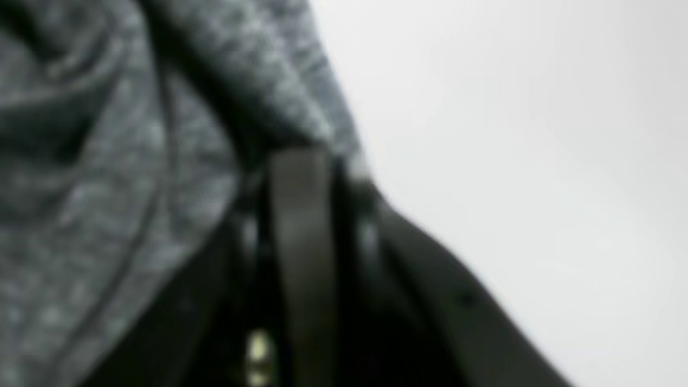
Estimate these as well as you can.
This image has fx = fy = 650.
Please determine how far apart the spot at x=301, y=197 and the spot at x=466, y=318 are.
A: 3.5cm
B: 7.5cm
C: 16.3cm
Answer: A: 3.5cm
Is the spot at x=301, y=197 less than 13cm from the camera?
A: No
B: Yes
Answer: B: Yes
When you look at this photo, can you tell me which of the two, the spot at x=556, y=73 or the spot at x=466, y=318, is positioned farther away from the camera that took it?
A: the spot at x=556, y=73
B: the spot at x=466, y=318
Answer: A: the spot at x=556, y=73
Find the depth of the spot at x=561, y=18.
A: 32.1cm
B: 69.2cm
C: 6.9cm
D: 14.9cm
Answer: D: 14.9cm
What distance is there between the spot at x=378, y=33 and the spot at x=378, y=17?
Answer: 0.3cm
